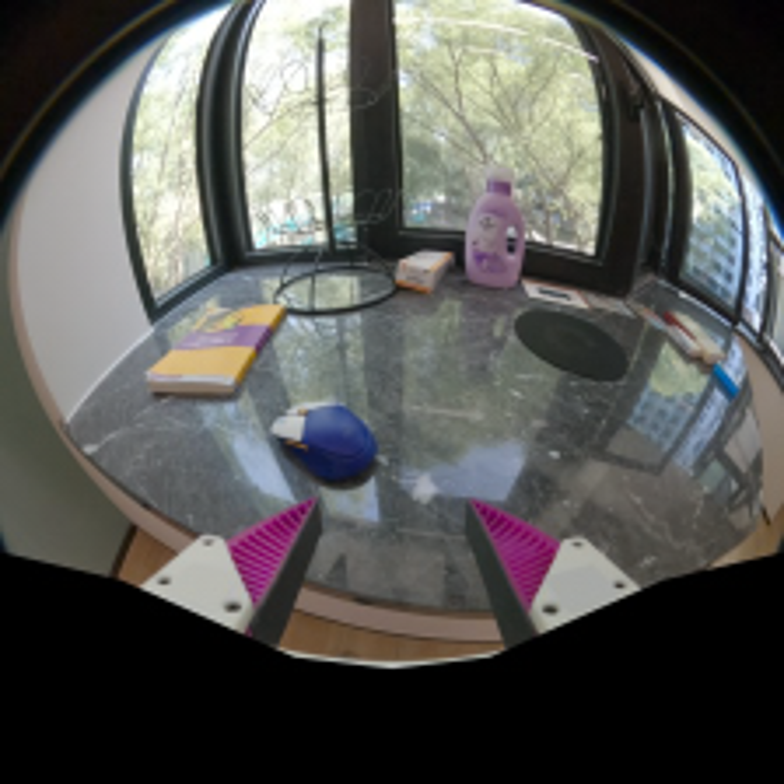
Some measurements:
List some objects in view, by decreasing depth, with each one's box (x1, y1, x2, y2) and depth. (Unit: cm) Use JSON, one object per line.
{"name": "black wire stand", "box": [273, 28, 399, 315], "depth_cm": 68.4}
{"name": "white card", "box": [522, 280, 588, 308], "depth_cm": 60.9}
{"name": "purple detergent bottle", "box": [466, 164, 525, 287], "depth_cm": 58.1}
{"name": "small white orange box", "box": [396, 252, 455, 294], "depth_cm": 55.5}
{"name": "black round mat", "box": [514, 312, 626, 382], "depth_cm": 44.6}
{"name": "yellow and purple book", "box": [147, 304, 284, 396], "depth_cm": 39.9}
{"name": "blue computer mouse", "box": [273, 402, 378, 483], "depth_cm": 25.7}

